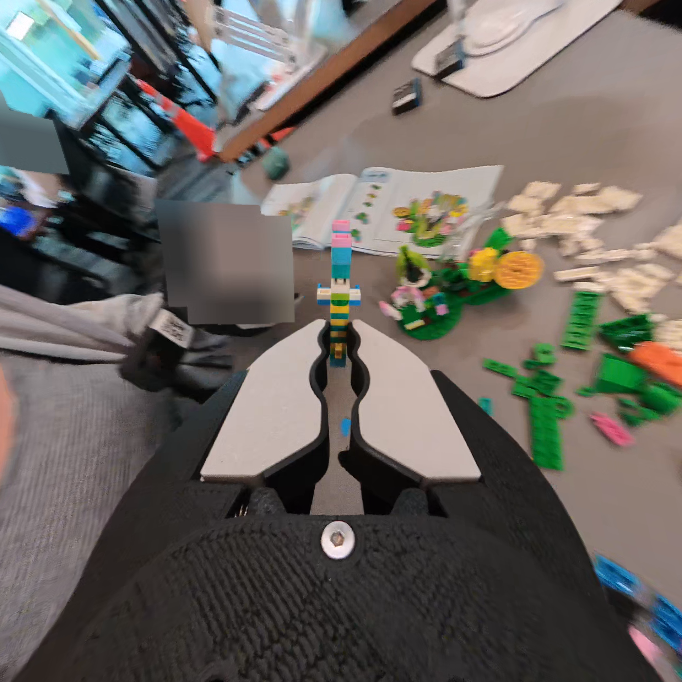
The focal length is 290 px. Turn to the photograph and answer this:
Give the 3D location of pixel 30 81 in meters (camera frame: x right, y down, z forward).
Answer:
(-4.419, -3.696, 4.075)

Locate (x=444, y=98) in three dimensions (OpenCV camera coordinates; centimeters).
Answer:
(14.6, -34.2, 40.4)

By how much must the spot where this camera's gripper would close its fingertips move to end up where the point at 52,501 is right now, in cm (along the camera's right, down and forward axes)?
(-22.8, 13.5, 8.2)

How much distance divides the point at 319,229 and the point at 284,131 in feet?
1.223

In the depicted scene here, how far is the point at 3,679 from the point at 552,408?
0.392 metres

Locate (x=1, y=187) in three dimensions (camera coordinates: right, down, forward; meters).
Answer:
(-2.553, -1.152, 2.150)

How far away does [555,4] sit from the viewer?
35.9 centimetres

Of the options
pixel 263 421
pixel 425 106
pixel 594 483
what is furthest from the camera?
pixel 425 106

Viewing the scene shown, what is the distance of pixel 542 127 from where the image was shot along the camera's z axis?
30.8 centimetres

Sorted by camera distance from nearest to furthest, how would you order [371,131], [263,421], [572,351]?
[263,421]
[572,351]
[371,131]

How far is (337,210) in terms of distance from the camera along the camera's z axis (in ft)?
1.333

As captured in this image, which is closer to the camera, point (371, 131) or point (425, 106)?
point (425, 106)

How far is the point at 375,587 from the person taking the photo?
4.4 centimetres

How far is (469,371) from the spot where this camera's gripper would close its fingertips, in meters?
0.155

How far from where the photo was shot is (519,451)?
69mm

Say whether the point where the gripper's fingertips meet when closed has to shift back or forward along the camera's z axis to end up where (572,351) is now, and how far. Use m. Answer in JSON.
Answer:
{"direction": "forward", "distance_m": 0.073}

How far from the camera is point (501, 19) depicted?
393 mm

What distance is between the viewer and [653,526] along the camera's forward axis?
0.546 ft

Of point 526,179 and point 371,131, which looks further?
point 371,131

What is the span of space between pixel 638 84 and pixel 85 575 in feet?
1.617

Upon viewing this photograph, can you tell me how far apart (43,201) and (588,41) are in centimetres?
281.7

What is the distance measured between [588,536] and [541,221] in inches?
9.80

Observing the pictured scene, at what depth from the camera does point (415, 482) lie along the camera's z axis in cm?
6.4

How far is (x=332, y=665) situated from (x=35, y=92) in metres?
6.999

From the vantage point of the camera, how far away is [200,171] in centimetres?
293.8

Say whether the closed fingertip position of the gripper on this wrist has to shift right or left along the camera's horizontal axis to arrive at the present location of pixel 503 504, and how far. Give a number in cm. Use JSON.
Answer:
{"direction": "right", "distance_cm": 3.4}
